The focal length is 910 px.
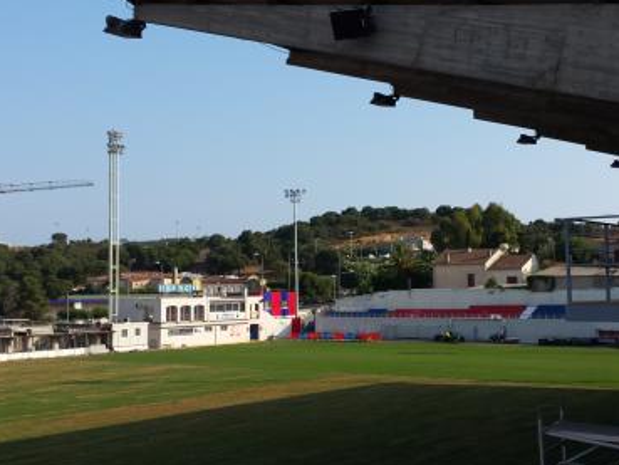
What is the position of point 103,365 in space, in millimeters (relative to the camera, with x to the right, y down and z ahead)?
(-17080, 10975, 76165)

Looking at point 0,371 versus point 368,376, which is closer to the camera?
point 368,376

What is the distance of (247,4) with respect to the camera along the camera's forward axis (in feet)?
50.5

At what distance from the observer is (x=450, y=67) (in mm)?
13804

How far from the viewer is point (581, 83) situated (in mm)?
12819

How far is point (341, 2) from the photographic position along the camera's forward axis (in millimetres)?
14345

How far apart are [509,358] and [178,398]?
3260 centimetres

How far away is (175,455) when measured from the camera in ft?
99.5

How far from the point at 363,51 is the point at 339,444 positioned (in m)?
20.0

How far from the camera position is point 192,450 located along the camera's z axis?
102ft

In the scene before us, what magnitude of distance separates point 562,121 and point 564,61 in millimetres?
4773

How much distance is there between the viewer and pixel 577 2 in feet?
41.6

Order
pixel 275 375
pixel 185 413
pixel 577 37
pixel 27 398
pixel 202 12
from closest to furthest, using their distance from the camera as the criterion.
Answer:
pixel 577 37, pixel 202 12, pixel 185 413, pixel 27 398, pixel 275 375

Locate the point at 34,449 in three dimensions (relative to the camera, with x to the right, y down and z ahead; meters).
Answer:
(-9.66, 7.60, 32.41)

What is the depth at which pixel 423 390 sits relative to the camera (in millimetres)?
48779

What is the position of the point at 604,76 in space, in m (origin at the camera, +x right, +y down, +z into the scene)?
(4.14, -2.19, 12.62)

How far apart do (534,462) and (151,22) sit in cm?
1755

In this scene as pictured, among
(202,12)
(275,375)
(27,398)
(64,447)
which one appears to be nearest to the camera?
(202,12)

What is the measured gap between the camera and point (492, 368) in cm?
6248

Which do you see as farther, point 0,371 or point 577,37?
point 0,371

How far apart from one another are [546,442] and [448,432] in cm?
431

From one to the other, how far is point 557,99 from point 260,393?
125 ft
